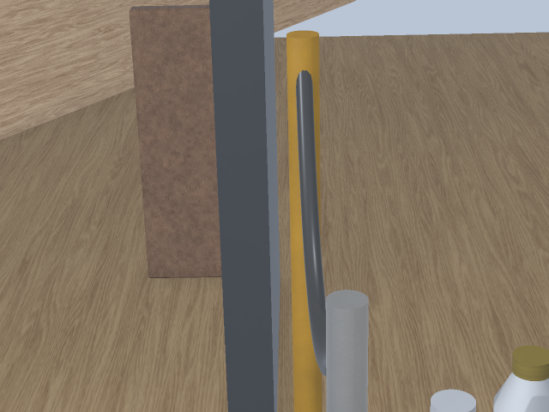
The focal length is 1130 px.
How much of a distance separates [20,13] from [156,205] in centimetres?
138.5

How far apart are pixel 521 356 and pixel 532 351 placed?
0.012 meters

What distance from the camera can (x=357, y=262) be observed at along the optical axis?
2908 millimetres

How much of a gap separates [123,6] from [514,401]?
3.647 m

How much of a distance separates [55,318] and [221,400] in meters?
0.555

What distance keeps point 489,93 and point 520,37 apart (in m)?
0.884

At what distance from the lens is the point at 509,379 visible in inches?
33.23

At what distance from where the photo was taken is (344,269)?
2868 mm

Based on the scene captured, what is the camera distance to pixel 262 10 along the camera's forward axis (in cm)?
177.1

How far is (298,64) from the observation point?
2.109 feet

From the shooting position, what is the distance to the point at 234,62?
1.804 m

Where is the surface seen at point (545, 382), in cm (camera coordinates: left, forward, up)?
(-19.9, 83.0, -12.9)

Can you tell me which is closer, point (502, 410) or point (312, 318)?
point (312, 318)

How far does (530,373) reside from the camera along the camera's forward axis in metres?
0.824

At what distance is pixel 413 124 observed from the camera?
12.884ft

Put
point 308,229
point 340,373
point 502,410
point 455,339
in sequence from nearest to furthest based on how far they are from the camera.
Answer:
point 340,373, point 308,229, point 502,410, point 455,339

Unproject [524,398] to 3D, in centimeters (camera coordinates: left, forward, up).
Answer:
(-18.3, 82.9, -14.1)

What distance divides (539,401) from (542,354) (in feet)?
0.112

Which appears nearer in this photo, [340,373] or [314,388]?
[340,373]

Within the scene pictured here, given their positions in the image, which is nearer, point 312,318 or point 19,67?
point 312,318

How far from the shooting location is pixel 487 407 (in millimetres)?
2266

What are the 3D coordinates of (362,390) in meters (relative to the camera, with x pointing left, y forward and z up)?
(-0.034, 0.437, -0.071)

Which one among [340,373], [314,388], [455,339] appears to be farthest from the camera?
[455,339]
